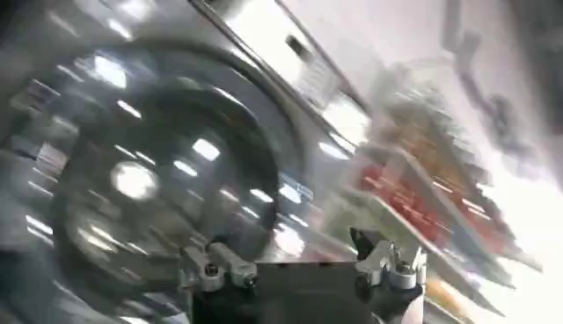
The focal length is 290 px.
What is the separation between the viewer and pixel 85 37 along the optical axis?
0.468 m

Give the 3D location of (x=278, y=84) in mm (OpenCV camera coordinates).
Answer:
(-15, -181, 637)

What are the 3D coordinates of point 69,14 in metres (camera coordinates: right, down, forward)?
(-0.341, -0.242, 0.457)

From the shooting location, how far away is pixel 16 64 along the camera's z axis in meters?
0.436

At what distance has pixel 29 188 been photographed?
46.9cm

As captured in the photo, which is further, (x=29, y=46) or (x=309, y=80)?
(x=309, y=80)

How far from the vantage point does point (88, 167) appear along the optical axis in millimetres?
522

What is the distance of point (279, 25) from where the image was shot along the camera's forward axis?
0.613 metres

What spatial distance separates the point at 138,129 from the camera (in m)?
0.546

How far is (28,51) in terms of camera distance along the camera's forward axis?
0.440m

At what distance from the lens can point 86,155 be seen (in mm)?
515

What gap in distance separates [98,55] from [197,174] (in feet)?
0.913

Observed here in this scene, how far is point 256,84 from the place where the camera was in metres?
0.614

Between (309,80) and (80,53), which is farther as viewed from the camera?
(309,80)

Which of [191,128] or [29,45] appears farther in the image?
[191,128]

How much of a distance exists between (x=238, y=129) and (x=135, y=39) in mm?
256

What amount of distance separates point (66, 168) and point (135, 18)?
0.285m

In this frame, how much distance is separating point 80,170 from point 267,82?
1.290 ft

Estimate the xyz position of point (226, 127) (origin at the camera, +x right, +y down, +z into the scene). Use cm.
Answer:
(-12.8, -8.8, 63.5)

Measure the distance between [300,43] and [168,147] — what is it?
36.4cm

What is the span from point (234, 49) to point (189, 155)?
9.13 inches
